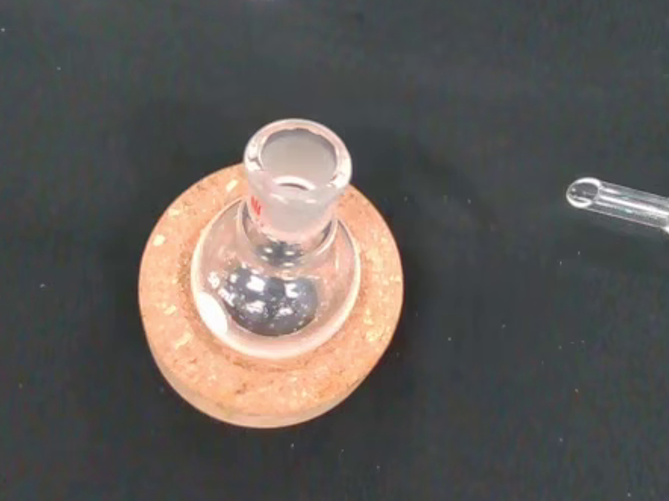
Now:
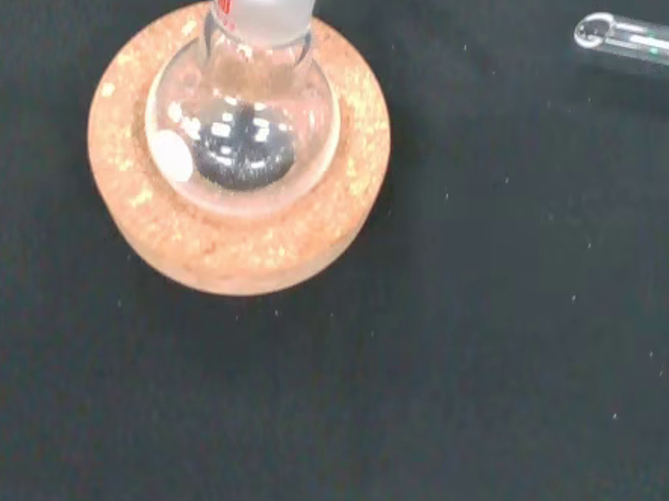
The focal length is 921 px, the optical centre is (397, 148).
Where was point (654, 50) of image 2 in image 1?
[637, 212]
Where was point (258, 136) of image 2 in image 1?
[287, 291]
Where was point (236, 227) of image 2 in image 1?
[265, 369]
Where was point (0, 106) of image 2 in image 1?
[57, 245]
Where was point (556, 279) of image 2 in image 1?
[545, 421]
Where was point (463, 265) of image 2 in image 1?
[463, 405]
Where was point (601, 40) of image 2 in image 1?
[590, 201]
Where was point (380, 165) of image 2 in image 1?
[394, 315]
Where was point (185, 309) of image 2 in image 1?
[212, 439]
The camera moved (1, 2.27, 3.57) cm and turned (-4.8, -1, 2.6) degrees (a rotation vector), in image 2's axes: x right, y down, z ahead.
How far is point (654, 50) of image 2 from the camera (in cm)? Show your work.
In image 1: (637, 212)
Lens distortion: small
Without the rotation = (637, 212) rotated by (4.8, 1, -2.6) degrees = (655, 124)
Disparity in y = 124 - 50 = 74 px
Pixels from centre = 124 - 148 = -24 px
Depth = (focal length × move down - pixels from centre × move ahead) / disparity = (921 × 2.27 - (-24) × 3.57) / 74 = (2090.67 - (-85.68)) / 74 = 2176.35 / 74 = 29.4 cm
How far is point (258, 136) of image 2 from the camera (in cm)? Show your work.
In image 1: (287, 291)
Lens distortion: small
Without the rotation = (287, 291) rotated by (4.8, 1, -2.6) degrees = (309, 217)
Disparity in y = 217 - 136 = 81 px
Pixels from centre = 217 - 148 = 69 px
Depth = (focal length × move down - pixels from centre × move ahead) / disparity = (921 × 2.27 - 69 × 3.57) / 81 = (2090.67 - 246.33) / 81 = 1844.34 / 81 = 22.8 cm
